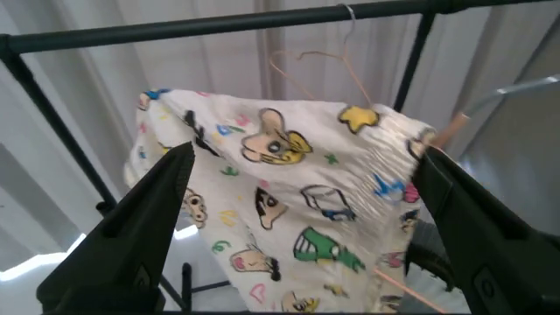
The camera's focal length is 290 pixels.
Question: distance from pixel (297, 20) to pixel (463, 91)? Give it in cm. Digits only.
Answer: 104.5

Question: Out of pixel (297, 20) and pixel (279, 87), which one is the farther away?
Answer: pixel (279, 87)

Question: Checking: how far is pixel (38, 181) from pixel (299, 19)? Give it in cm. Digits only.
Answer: 111.4

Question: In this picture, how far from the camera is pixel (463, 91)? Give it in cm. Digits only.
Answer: 118.0

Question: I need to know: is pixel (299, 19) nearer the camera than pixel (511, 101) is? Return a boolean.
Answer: true

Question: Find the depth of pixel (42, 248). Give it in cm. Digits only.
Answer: 125.6

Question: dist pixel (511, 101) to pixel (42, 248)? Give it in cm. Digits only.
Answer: 228.7

